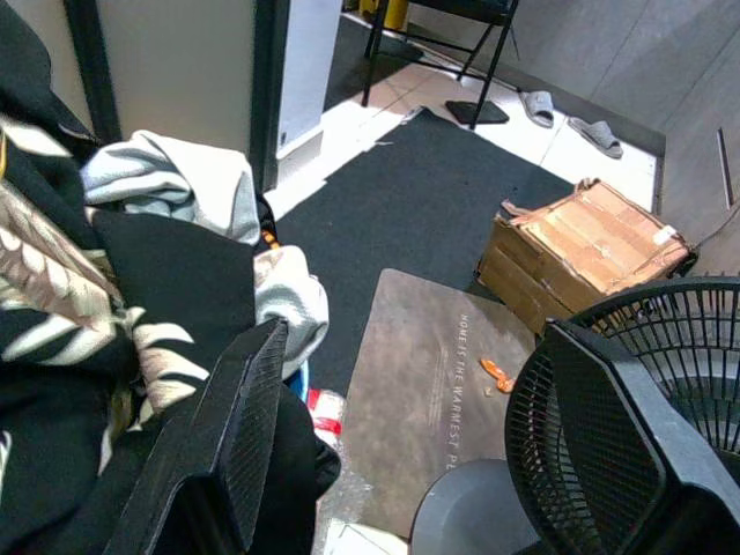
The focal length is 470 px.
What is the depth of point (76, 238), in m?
0.19
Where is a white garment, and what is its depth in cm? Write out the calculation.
Location: (289, 294)
Edge pixels: (265, 252), (312, 352)
Size in pixels = √((312 − 265)² + (352 − 252)²) = 110 px
Actual size ≈ 5.9 cm
Distance = focal length × actual size / size in pixels = 470 × 5.9 / 110 = 25.2 cm
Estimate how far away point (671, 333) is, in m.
0.36
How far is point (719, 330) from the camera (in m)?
0.35
